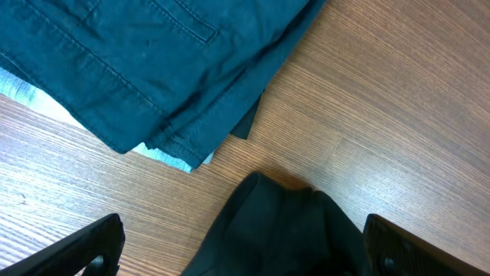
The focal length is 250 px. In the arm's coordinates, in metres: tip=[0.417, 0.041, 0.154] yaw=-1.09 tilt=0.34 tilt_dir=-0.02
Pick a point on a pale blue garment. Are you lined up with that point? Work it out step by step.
Pale blue garment: pixel (23, 92)
Spot straight below the gripper: (218, 145)
Error right in the picture ≈ -0.160 m
Error up in the picture ≈ 0.052 m
Picture right, in the arm's axes = (cos(yaw), sin(yaw)) = (cos(-1.09), sin(-1.09)) = (0.462, -0.887)
Picture up, in the arm's axes = (-sin(yaw), cos(yaw)) = (0.887, 0.462)
Move = error right * picture right + error up * picture up = -0.160 * (0.462, -0.887) + 0.052 * (0.887, 0.462) = (-0.028, 0.166) m
Goal = tip + move = (0.417, 0.041) + (-0.028, 0.166) = (0.389, 0.207) m
Length of the move = sqrt((-0.028)^2 + 0.166^2) = 0.168 m
Lined up (within 0.02 m)? 0.168 >= 0.02, so no
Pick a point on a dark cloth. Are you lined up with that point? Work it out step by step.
Dark cloth: pixel (157, 68)
Spot straight below the gripper: (218, 145)
Error right in the picture ≈ -0.043 m
Error up in the picture ≈ 0.067 m
Picture right, in the arm's axes = (cos(yaw), sin(yaw)) = (cos(-1.09), sin(-1.09)) = (0.462, -0.887)
Picture up, in the arm's axes = (-sin(yaw), cos(yaw)) = (0.887, 0.462)
Move = error right * picture right + error up * picture up = -0.043 * (0.462, -0.887) + 0.067 * (0.887, 0.462) = (0.040, 0.069) m
Goal = tip + move = (0.417, 0.041) + (0.040, 0.069) = (0.457, 0.110) m
Length of the move = sqrt(0.040^2 + 0.069^2) = 0.080 m
Lined up (within 0.02 m)? 0.080 >= 0.02, so no
